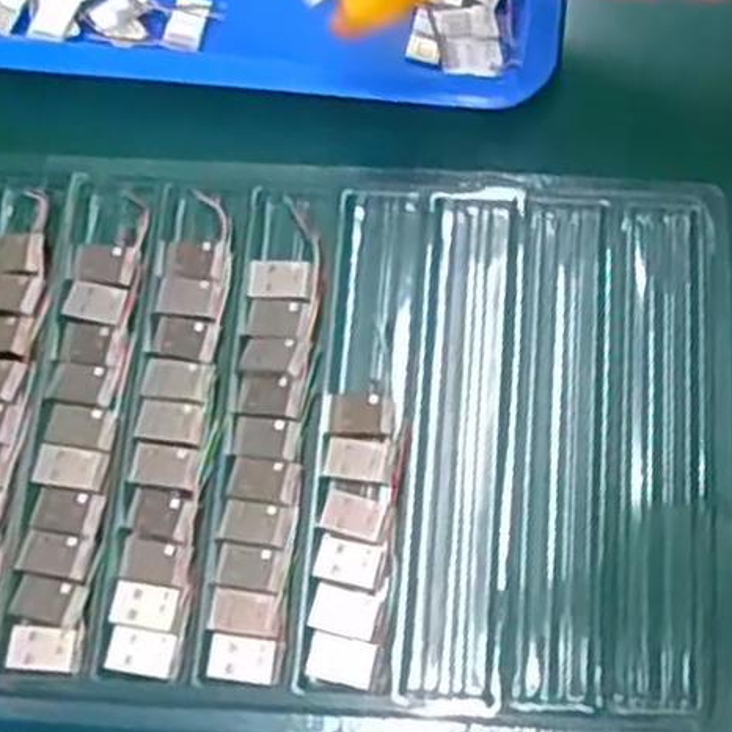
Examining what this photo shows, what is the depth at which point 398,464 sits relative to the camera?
0.34 m

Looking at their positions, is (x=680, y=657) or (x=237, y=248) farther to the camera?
(x=237, y=248)

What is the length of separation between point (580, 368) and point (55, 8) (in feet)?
0.69

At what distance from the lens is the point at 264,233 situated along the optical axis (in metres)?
0.36

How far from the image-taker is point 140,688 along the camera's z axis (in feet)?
1.10

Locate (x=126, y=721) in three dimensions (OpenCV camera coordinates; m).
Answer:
(-0.065, 0.097, 0.339)

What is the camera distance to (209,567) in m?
0.34

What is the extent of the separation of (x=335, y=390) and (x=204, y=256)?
0.192 feet

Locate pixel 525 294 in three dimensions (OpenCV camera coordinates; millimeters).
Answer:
(50, -22, 355)

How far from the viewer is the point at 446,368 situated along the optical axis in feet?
1.15

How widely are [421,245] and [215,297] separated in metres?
0.07

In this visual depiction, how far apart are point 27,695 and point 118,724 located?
0.03 metres

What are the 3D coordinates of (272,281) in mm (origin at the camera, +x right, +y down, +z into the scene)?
(-28, -26, 358)

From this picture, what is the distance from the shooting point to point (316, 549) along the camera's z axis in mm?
338

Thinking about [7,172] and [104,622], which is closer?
[104,622]

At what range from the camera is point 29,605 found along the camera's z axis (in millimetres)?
345

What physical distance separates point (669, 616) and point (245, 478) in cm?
12.8

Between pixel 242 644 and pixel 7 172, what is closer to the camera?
pixel 242 644

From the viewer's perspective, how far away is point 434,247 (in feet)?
1.17

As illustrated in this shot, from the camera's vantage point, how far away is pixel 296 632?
0.34 m

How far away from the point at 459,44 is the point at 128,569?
190mm
